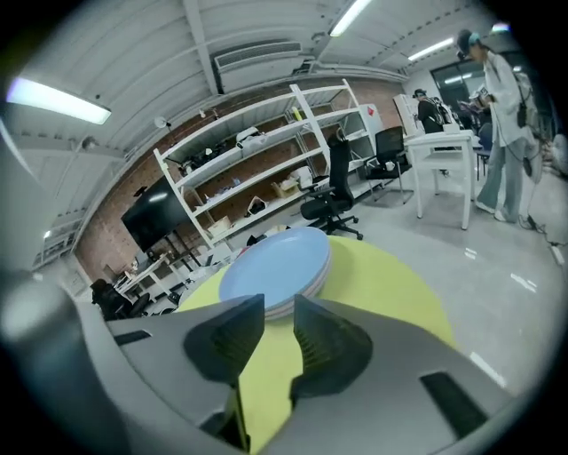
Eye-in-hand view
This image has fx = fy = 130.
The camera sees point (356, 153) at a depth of 2.21 m.
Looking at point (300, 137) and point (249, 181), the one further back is point (300, 137).
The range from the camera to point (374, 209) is 1.65 m.
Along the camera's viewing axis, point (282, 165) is 1.57 m out.
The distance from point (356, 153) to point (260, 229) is 2.38 m.
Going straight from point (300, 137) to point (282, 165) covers 0.96 m.
